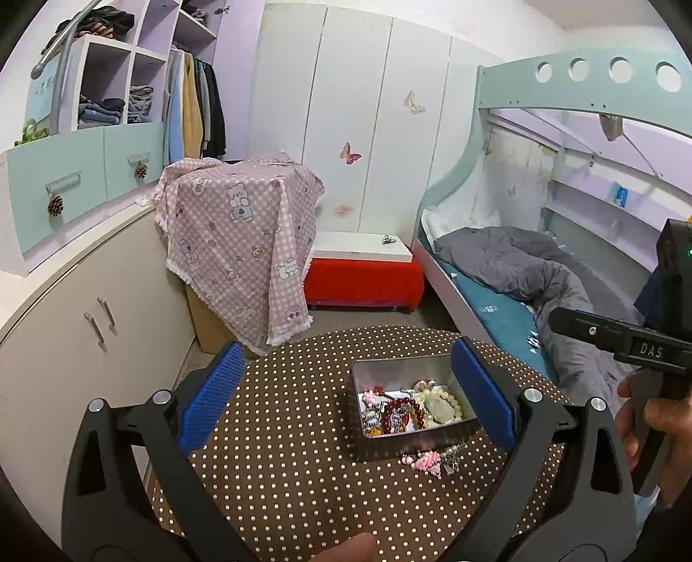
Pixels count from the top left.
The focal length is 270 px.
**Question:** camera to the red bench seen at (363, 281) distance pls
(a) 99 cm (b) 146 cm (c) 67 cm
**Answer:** b

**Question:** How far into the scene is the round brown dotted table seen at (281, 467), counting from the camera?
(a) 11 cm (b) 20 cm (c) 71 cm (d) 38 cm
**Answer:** b

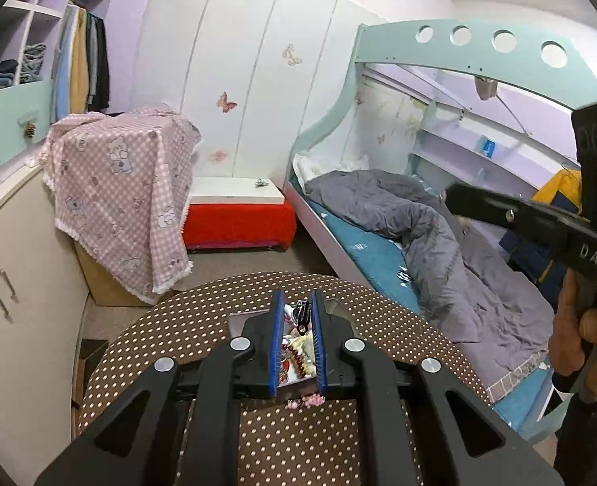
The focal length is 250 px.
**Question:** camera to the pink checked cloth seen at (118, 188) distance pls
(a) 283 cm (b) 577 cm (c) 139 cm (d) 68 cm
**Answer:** d

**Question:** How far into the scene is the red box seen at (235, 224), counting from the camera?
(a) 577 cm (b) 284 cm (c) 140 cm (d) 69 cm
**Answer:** c

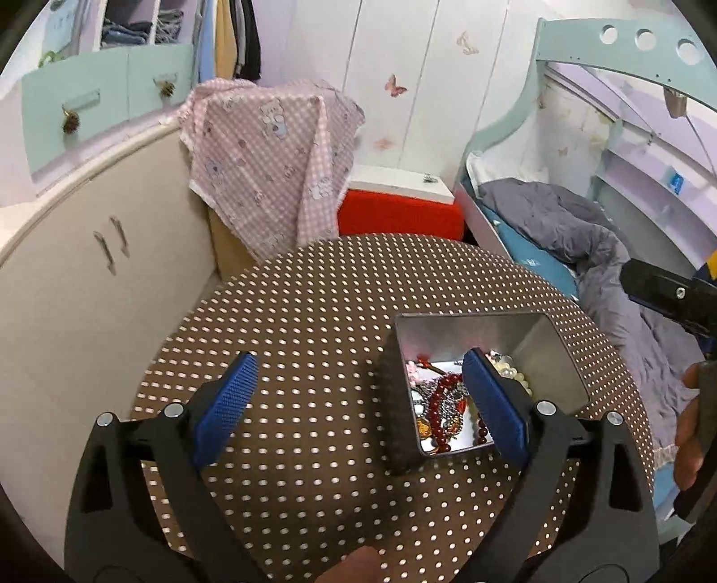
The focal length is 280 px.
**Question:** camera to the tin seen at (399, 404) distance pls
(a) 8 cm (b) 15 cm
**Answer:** b

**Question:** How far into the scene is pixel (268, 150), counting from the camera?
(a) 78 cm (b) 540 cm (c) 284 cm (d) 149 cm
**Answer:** a

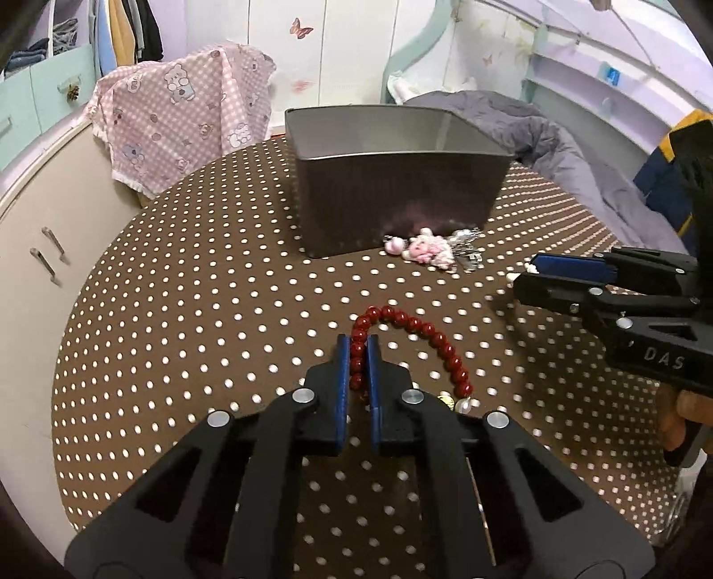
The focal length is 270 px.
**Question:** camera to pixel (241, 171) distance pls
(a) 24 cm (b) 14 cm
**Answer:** a

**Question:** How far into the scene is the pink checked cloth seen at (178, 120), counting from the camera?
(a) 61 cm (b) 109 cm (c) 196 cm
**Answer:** a

